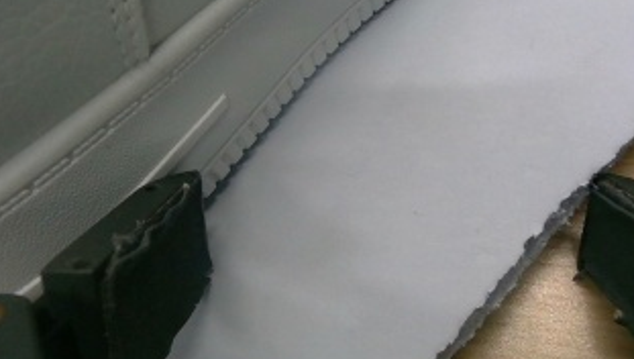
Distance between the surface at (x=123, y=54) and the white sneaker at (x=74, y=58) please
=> 0.8 cm
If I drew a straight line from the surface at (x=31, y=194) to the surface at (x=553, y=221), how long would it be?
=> 9.2 cm
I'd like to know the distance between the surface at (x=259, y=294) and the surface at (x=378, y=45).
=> 7.6 cm
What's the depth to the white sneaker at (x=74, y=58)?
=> 7.4 cm
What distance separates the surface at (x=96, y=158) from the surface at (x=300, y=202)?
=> 4.3 cm
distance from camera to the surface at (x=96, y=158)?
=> 8.4 cm
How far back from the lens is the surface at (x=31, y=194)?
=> 7.9 cm
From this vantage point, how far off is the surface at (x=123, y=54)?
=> 8.0 cm
